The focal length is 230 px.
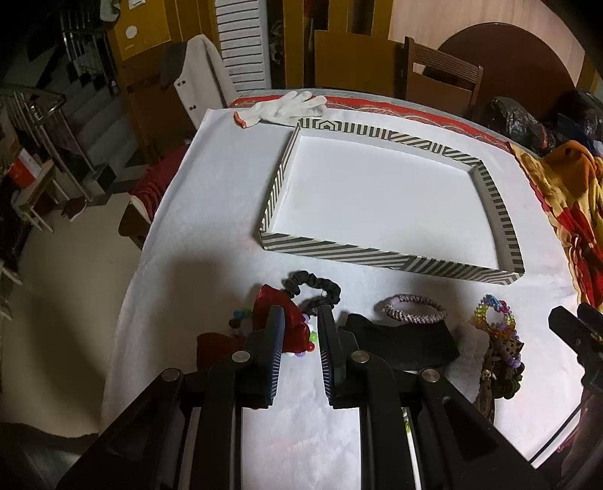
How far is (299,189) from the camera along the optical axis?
0.950ft

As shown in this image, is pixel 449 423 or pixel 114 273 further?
pixel 114 273

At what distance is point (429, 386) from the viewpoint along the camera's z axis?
6.0 centimetres

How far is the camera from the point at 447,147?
0.995 ft

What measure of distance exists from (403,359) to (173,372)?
172mm

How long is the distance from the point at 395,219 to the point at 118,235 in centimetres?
163.8

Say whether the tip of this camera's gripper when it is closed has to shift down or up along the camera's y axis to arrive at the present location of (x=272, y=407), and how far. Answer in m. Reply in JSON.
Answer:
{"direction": "down", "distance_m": 0.102}

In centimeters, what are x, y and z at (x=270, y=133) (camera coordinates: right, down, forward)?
(-5.5, -20.8, 36.2)

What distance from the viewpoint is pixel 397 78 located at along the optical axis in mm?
682

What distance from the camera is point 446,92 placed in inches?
25.34

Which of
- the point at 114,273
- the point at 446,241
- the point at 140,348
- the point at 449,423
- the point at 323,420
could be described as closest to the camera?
the point at 449,423

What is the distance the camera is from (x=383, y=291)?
0.226 m

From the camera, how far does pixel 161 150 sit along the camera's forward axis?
2.848 ft

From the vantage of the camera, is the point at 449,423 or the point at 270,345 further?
the point at 270,345

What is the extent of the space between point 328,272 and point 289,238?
55 millimetres

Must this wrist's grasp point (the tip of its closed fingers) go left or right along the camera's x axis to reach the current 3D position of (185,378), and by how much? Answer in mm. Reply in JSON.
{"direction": "left", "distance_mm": 43}

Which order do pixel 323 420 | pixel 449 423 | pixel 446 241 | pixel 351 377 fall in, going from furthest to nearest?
pixel 446 241 → pixel 323 420 → pixel 351 377 → pixel 449 423

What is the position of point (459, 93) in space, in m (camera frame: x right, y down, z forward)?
(0.671, -0.679, 0.632)

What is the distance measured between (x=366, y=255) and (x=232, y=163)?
0.240 metres

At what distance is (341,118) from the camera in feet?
1.291

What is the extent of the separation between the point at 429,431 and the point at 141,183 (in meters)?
1.074

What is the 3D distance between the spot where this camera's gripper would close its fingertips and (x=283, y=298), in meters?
0.064

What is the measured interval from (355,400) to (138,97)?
1.111m

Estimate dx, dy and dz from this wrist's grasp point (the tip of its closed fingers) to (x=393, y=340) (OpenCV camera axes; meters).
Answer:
(0.078, 0.040, 0.046)

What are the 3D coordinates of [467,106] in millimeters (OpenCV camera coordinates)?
(732, -651, 670)

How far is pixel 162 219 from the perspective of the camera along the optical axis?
0.903ft

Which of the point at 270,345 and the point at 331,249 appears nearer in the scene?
the point at 270,345
